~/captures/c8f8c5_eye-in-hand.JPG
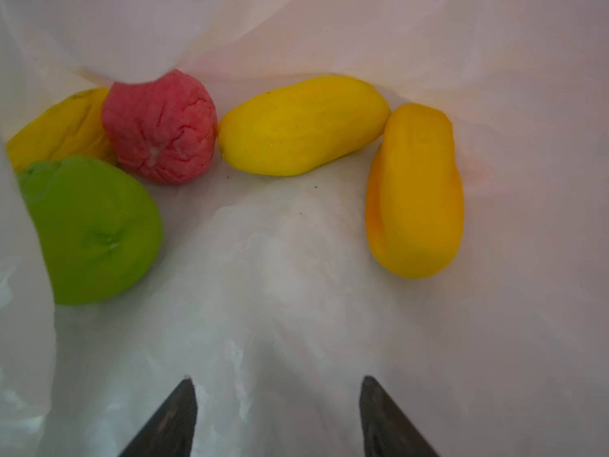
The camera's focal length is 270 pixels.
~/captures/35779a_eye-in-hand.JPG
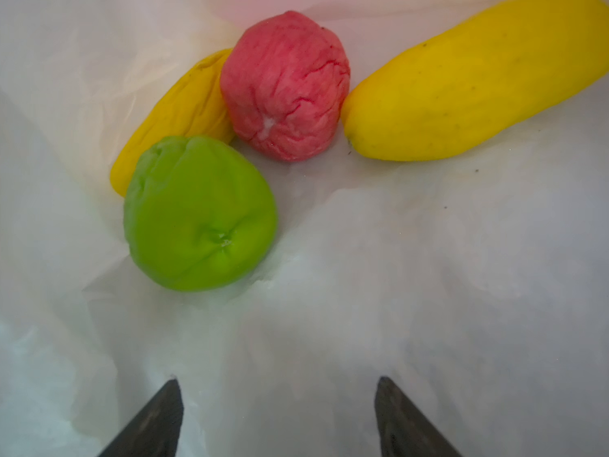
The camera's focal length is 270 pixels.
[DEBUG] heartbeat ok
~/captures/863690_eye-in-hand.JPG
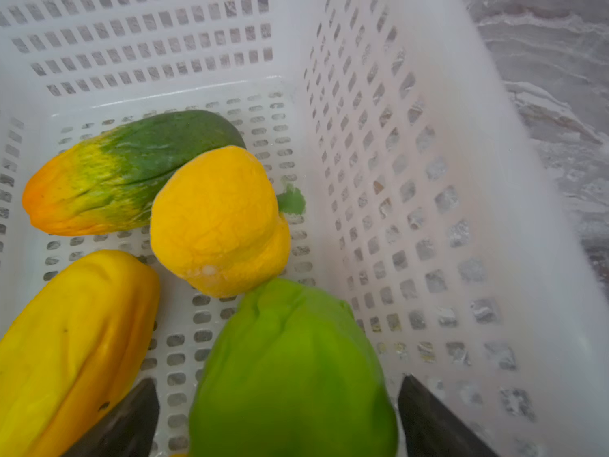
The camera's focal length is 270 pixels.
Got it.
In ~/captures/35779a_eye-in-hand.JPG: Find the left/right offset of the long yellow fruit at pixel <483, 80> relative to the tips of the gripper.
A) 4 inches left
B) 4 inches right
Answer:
B
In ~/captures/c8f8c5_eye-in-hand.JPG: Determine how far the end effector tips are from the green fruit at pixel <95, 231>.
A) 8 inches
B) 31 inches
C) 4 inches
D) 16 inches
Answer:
C
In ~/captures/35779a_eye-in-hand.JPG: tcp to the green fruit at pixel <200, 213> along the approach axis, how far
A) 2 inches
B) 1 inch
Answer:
A
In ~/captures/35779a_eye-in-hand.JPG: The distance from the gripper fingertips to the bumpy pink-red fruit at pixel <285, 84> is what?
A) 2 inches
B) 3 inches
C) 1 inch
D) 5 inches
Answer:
D
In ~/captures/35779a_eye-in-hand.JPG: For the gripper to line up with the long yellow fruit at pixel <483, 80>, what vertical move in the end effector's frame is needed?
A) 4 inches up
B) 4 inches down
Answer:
A
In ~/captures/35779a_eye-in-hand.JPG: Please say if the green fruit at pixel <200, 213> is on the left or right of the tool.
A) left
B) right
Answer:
A
